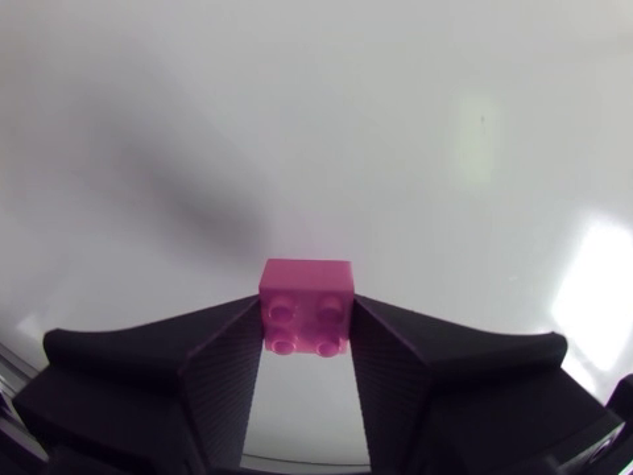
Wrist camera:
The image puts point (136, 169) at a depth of 126mm.
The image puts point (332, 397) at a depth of 167mm.
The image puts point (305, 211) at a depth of 131mm.
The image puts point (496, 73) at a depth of 107mm.
